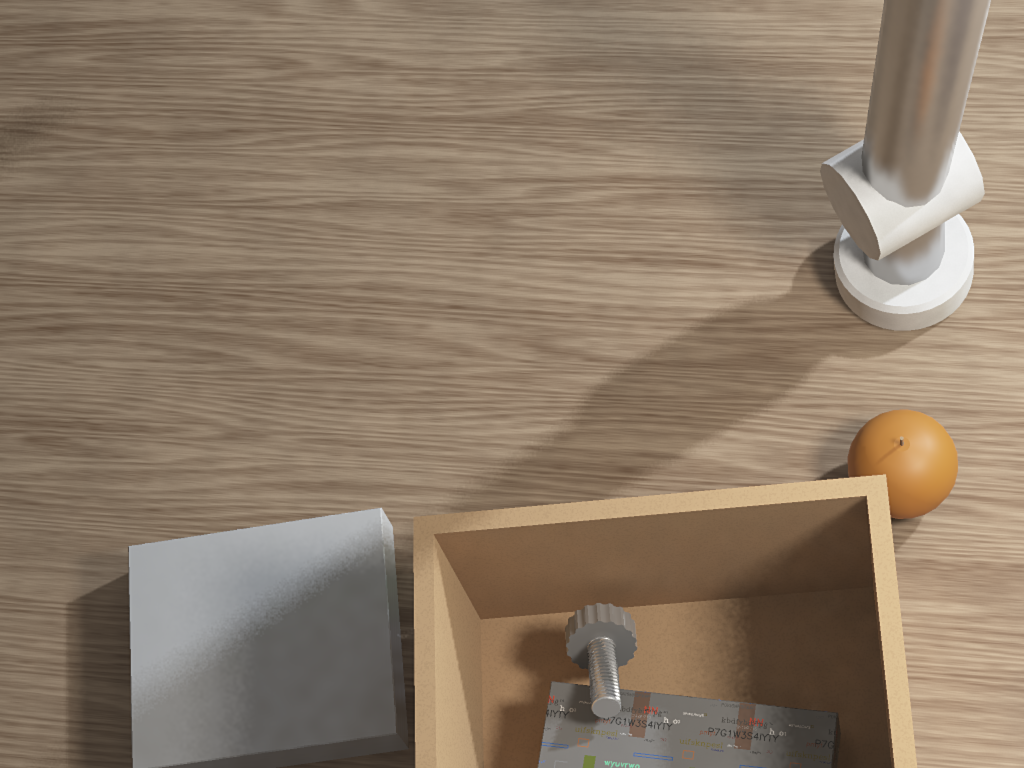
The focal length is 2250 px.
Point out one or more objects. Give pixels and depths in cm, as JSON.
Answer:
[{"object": "bolt", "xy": [602, 651], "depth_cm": 149.4}]

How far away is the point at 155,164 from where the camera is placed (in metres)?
1.795

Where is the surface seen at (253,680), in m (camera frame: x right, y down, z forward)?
(-0.178, 0.205, 1.553)

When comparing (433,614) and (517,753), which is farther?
(517,753)

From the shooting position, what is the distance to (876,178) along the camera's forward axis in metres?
1.469

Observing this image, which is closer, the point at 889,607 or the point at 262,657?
the point at 889,607

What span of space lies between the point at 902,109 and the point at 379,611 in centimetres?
50.4

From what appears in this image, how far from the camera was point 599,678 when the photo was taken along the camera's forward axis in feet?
4.842

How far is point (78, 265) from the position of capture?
5.796 ft

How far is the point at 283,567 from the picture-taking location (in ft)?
5.200

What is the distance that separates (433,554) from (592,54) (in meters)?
0.514

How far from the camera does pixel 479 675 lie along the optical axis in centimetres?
155.5

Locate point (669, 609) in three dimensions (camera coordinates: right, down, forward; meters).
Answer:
(0.109, 0.157, 1.561)

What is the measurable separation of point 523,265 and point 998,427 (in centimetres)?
37.4

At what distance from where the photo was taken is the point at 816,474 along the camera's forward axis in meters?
1.588

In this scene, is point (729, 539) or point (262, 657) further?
point (262, 657)

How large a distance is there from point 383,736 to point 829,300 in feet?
1.490

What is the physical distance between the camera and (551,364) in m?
1.660
